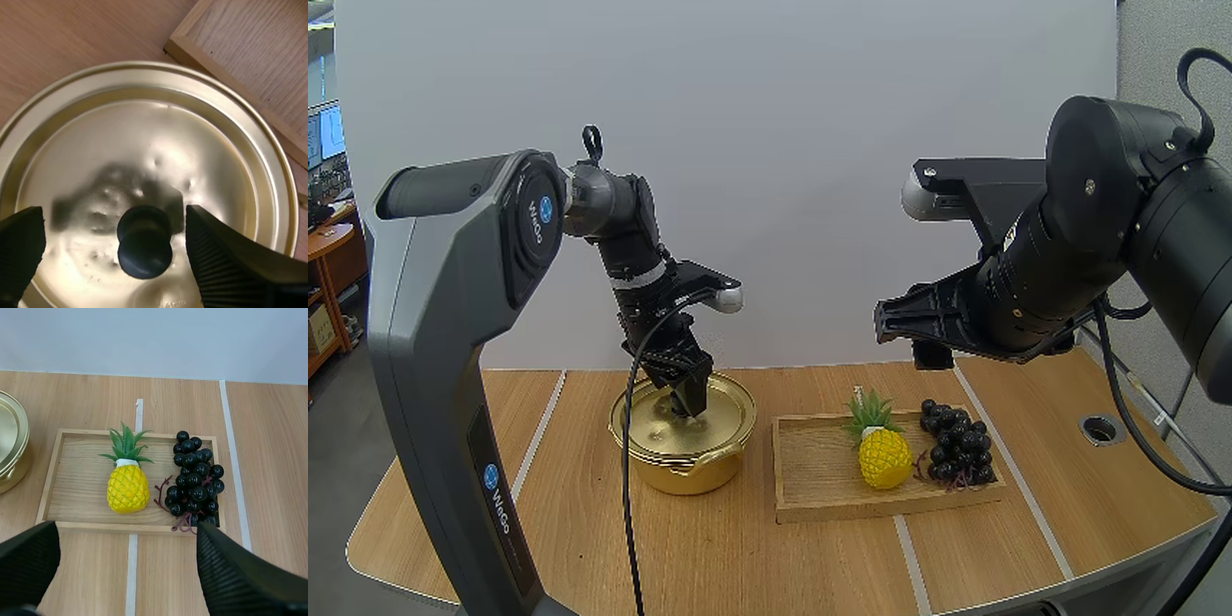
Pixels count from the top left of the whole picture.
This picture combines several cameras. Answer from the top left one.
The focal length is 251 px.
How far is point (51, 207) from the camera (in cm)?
12.9
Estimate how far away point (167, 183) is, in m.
0.13
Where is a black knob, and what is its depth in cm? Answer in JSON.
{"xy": [144, 241], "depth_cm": 10.3}
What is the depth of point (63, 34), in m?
0.19
